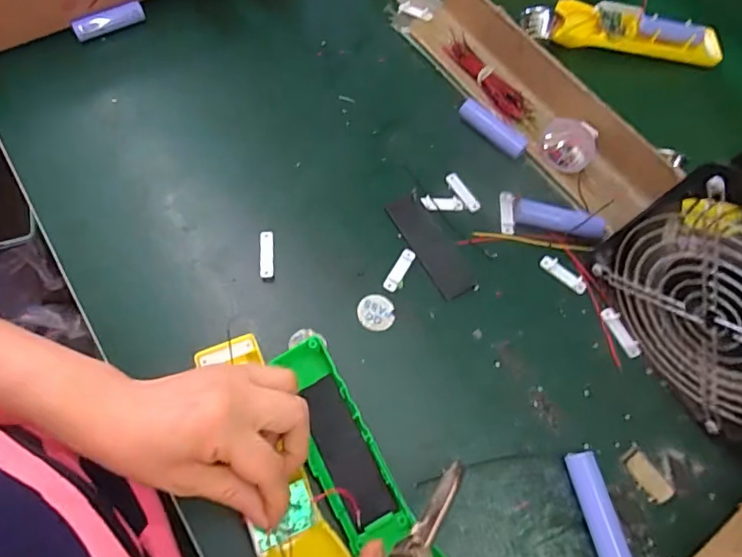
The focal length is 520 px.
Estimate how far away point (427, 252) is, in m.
0.41
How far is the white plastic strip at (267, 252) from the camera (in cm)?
40.0
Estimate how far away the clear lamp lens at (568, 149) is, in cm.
43.6
